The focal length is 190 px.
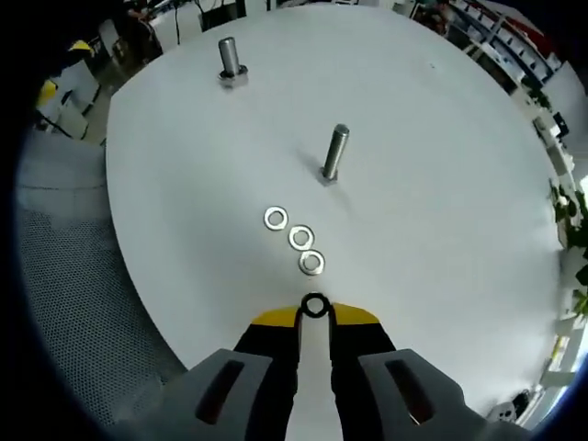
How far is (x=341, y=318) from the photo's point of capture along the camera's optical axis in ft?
0.293

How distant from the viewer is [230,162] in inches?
6.30

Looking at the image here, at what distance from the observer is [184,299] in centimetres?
12.7

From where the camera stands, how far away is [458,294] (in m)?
0.138

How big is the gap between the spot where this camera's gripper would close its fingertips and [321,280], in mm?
16

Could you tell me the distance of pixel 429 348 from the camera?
124 mm

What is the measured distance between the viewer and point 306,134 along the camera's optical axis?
0.171m

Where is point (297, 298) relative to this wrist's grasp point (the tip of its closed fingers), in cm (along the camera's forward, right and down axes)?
(0.7, -1.9, 0.2)

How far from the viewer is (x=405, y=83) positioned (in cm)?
21.2

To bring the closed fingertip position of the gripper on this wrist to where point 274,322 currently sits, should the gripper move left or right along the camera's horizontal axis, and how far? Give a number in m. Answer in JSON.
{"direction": "left", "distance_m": 0.028}

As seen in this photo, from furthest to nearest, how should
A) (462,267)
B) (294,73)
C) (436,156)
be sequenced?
(294,73)
(436,156)
(462,267)

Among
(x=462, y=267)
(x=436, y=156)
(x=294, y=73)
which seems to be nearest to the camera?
(x=462, y=267)

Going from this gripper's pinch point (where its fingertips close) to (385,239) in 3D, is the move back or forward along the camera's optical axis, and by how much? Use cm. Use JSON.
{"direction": "forward", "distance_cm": 2.1}

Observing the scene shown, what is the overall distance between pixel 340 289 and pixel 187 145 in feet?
0.657

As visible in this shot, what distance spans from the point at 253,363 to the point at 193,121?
0.760 ft

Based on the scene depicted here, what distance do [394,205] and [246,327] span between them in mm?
157

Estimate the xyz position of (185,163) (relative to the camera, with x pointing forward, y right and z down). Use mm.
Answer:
(159, -122, -57)

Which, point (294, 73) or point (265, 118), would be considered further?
point (294, 73)

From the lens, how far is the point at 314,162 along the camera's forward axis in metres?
0.163

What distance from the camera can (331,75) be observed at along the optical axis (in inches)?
7.91

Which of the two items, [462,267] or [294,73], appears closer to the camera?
[462,267]

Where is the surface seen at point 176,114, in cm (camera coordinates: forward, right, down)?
(17.7, -16.6, -13.4)

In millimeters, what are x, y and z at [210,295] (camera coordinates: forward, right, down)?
(131, -76, 59)

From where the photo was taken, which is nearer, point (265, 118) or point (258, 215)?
point (258, 215)

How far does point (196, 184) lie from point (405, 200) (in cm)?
19.0

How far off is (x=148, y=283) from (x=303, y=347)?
0.489ft

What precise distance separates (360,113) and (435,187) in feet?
0.367
